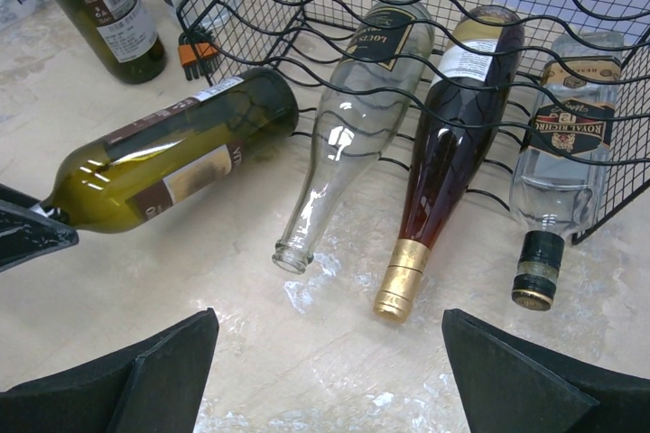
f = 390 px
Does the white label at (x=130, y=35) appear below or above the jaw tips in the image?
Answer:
above
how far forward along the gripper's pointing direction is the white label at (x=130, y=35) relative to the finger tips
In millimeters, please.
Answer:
364mm
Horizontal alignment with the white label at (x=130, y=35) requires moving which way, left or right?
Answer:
left
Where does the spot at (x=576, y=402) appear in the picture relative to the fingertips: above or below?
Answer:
below
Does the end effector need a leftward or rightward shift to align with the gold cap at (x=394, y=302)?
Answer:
right
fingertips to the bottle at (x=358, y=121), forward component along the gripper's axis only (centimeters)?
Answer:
23.4cm
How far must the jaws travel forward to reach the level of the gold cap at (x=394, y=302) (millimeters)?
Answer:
98mm
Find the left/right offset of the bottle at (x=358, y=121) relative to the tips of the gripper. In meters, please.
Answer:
right 0.026m
